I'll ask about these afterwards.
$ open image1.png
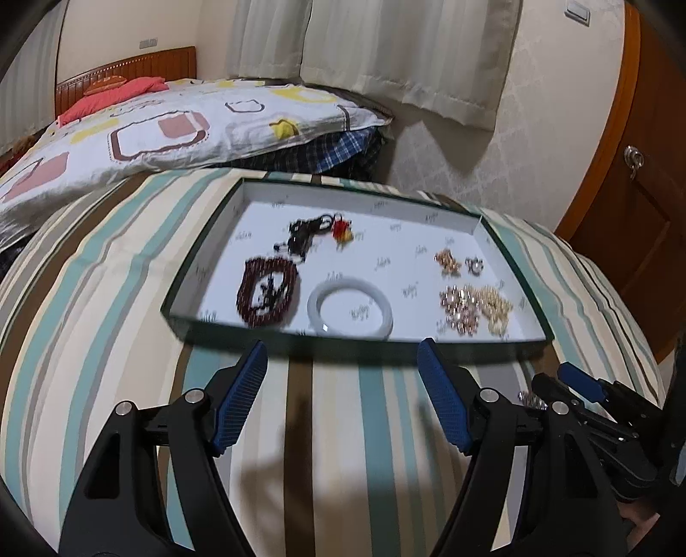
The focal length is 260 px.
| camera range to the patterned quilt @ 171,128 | 46.9 cm |
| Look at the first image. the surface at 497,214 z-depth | 49.0 cm |
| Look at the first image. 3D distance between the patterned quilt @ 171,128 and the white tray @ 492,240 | 71.2 cm |
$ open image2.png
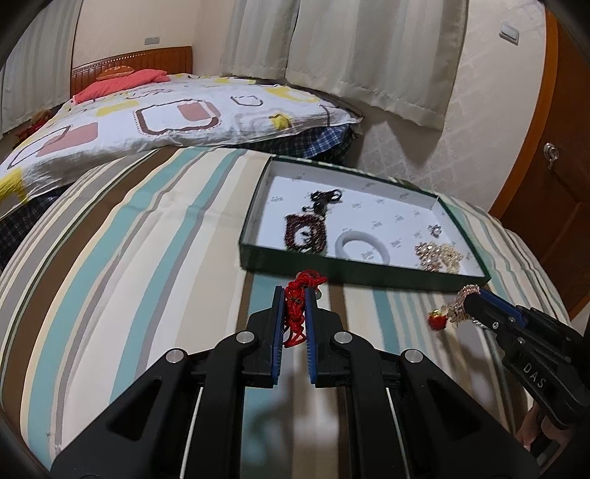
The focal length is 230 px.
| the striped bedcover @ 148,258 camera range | 20.3 cm |
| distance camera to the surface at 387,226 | 32.0 cm |
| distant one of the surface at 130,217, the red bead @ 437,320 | the surface at 130,217 |
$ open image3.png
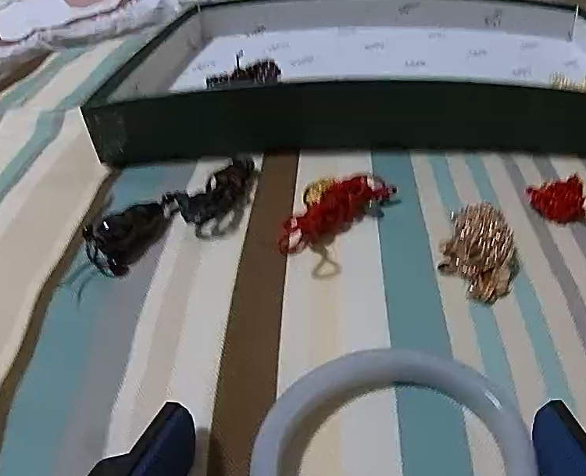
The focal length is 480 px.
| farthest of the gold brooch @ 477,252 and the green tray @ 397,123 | the green tray |
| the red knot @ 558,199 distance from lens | 16.8 cm |
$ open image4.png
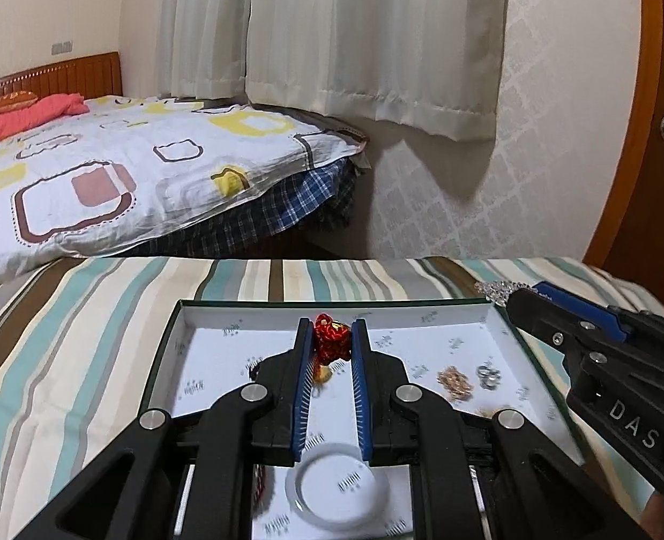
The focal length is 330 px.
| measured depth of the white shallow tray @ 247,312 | 30.2 cm |
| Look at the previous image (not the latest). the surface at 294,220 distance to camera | 18.1 cm |
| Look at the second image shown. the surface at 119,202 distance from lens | 25.9 cm |
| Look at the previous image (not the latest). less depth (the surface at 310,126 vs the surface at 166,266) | the surface at 166,266 |
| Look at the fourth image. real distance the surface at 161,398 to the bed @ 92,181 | 52.7 cm |
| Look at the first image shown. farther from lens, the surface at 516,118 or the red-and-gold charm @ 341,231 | the surface at 516,118 |
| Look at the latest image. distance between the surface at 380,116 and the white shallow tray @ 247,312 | 74.3 cm |
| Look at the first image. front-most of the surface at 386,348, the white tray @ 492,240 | the surface at 386,348 |
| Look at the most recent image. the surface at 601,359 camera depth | 7.4 cm |
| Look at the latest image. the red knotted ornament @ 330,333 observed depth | 12.0 cm |
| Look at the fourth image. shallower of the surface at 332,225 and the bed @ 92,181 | the bed @ 92,181 |
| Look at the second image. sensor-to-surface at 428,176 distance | 84.0 cm |
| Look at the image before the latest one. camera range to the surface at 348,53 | 32.7 cm |
